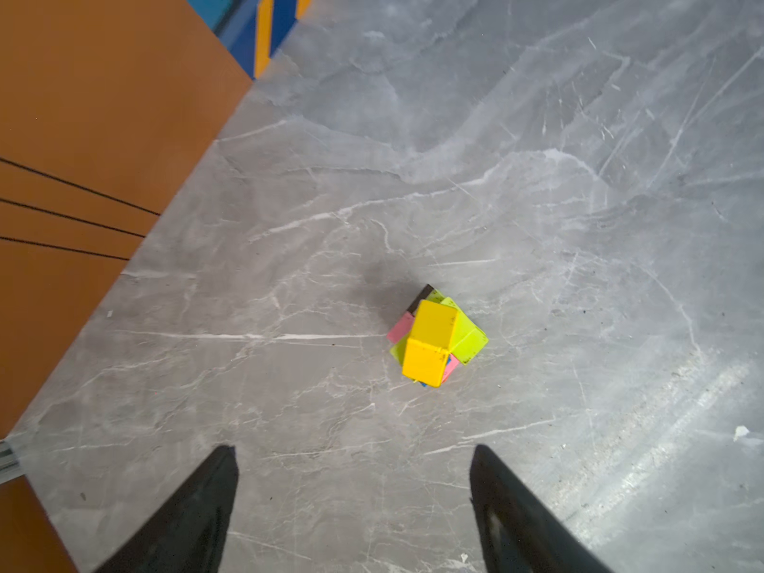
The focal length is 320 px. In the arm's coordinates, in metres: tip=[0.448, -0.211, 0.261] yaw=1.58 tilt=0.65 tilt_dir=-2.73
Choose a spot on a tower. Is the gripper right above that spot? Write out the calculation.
Tower: at (436, 342)
Going straight down, the gripper lands at: (407, 379)
Error right in the picture: about 0.022 m
Error up in the picture: about 0.027 m
Picture right, in the arm's axes = (cos(yaw), sin(yaw)) = (cos(1.58), sin(1.58)) = (-0.009, 1.000)
Picture up, in the arm's axes = (-sin(yaw), cos(yaw)) = (-1.000, -0.009)
Move = error right * picture right + error up * picture up = 0.022 * (-0.009, 1.000) + 0.027 * (-1.000, -0.009) = (-0.027, 0.022) m
Goal = tip + move = (0.448, -0.211) + (-0.027, 0.022) = (0.421, -0.189) m
Distance to move = sqrt((-0.027)^2 + 0.022^2) = 0.035 m
Lined up (within 0.02 m)? 0.035 >= 0.02, so no
